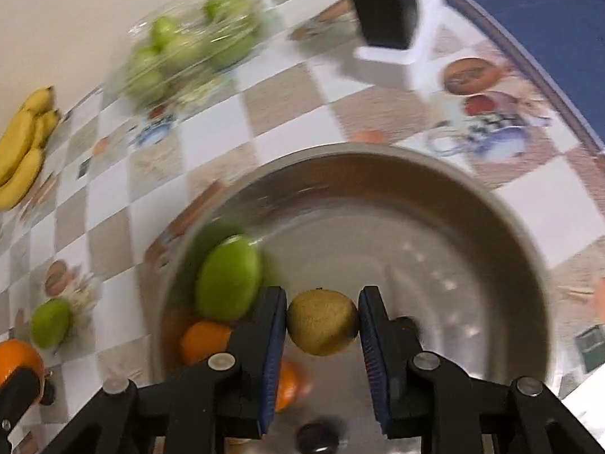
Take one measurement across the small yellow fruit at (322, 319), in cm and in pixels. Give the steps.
Physical span ≈ 2.3 cm
Endpoints: (322, 288), (322, 355)
Apparent span = 355 − 288 = 67 px
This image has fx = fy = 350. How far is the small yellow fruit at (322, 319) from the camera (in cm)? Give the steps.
Depth = focal length × physical span ÷ apparent span = 350 × 2.3 ÷ 67 = 12.0 cm
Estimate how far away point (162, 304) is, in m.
0.198
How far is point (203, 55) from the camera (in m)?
0.292
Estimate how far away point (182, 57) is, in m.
0.285
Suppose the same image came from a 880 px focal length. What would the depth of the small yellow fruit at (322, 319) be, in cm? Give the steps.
Depth = focal length × physical span ÷ apparent span = 880 × 2.3 ÷ 67 = 30.2 cm
